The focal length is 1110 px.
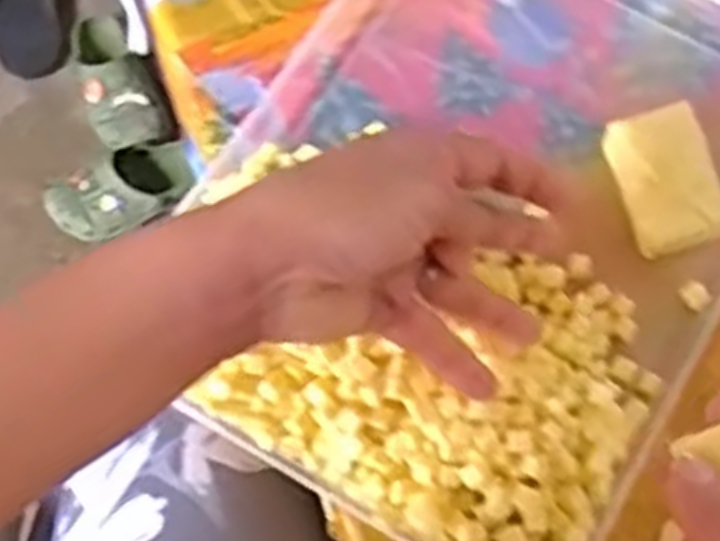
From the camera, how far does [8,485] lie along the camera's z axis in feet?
1.22

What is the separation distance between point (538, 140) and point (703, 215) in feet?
0.29

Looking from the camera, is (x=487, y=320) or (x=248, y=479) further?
(x=248, y=479)

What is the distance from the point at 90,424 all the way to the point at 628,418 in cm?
23.1

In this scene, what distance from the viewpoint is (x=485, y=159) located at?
0.44m

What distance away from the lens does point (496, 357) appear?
0.47 m

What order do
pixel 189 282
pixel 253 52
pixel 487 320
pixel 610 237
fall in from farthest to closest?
pixel 253 52 > pixel 610 237 > pixel 487 320 > pixel 189 282

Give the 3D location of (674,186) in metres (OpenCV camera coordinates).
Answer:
(0.140, -0.038, 0.484)

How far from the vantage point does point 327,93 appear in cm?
55.7

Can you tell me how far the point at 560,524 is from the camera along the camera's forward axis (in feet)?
1.53

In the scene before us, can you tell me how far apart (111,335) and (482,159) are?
15.8cm

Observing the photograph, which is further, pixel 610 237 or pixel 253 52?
pixel 253 52

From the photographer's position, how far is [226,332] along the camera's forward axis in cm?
38.2

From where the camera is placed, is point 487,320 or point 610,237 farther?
point 610,237

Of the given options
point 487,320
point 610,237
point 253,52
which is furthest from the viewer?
point 253,52

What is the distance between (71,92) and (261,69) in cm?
91.3

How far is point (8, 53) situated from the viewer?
4.866 ft

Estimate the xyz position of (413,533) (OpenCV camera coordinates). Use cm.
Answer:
(2.3, 11.1, 47.0)

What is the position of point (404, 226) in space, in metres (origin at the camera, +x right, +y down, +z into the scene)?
(0.015, -0.015, 0.386)

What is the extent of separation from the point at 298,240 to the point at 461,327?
0.387ft

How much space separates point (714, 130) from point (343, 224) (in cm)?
25.5

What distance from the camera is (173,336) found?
37.6 cm

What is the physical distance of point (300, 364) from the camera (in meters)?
0.50
